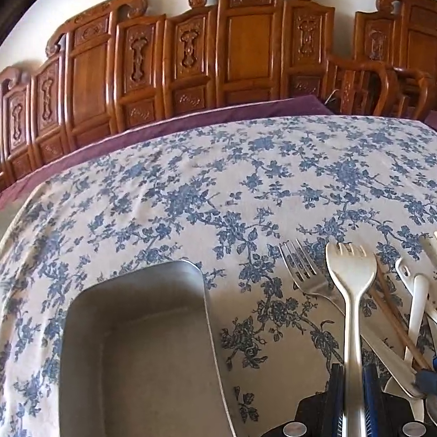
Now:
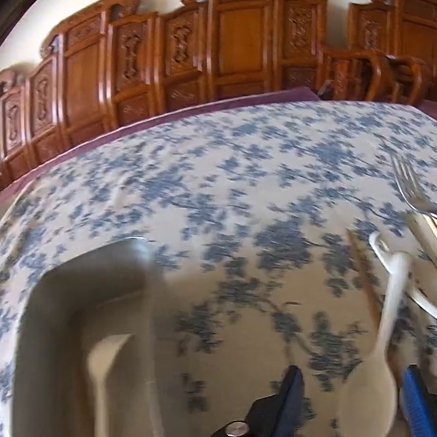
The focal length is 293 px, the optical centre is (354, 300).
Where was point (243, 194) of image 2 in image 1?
[269, 213]
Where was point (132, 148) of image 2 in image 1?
[148, 157]
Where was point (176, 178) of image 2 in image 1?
[200, 193]
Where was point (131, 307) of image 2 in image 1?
[172, 323]
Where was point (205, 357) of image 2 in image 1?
[253, 372]
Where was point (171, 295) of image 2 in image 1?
[212, 313]
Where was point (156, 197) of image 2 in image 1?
[182, 212]
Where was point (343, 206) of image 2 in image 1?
[365, 229]
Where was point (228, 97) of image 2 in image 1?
[235, 103]
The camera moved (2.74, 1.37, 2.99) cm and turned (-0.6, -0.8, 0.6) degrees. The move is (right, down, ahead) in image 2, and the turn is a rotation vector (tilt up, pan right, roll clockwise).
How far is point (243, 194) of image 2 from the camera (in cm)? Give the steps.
Match in image 1: (269, 213)
Lens distortion: too large to triangulate
Depth ≈ 28.6 cm
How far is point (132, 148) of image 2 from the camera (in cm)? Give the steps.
Match in image 1: (148, 157)
Lens distortion: too large to triangulate
Depth ≈ 35.4 cm
